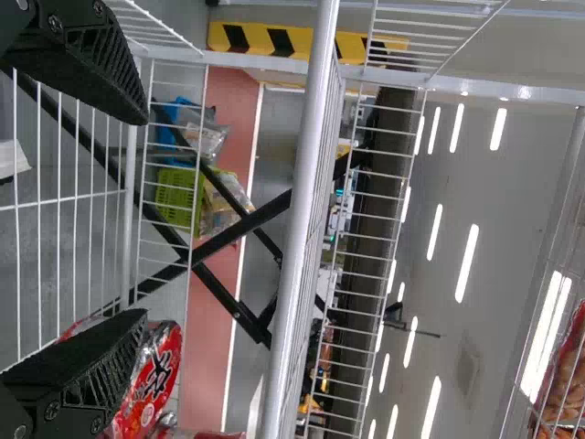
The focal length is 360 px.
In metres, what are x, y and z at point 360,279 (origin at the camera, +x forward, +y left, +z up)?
(0.478, -0.091, -0.084)

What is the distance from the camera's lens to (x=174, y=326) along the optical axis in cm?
45.4

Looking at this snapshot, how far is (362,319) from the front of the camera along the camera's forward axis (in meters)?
0.48

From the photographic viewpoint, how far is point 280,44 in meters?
1.43

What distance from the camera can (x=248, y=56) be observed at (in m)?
0.44

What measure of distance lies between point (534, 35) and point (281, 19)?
927 millimetres

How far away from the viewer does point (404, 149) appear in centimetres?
43.6

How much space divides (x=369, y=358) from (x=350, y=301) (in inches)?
3.30

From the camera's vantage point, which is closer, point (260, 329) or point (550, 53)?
point (260, 329)

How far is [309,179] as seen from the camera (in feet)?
0.68

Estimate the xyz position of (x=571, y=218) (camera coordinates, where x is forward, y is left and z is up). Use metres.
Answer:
(0.416, -0.327, -0.003)

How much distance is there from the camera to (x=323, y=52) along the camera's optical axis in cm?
19.3

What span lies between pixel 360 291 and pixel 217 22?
1.39 metres

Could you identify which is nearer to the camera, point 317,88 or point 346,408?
point 317,88

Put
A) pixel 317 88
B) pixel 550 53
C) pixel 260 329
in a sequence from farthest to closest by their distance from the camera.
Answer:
pixel 550 53 → pixel 260 329 → pixel 317 88

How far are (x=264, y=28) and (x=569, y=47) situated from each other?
43.70 inches

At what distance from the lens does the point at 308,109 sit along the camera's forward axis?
199 mm

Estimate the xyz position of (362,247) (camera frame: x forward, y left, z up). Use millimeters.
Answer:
(473, -93, -41)

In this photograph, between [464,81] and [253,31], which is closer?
[464,81]

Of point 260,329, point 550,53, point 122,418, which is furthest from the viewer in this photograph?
point 550,53

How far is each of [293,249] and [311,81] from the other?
96mm

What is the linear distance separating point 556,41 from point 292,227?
153.1cm

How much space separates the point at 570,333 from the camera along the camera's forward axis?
35.0 centimetres
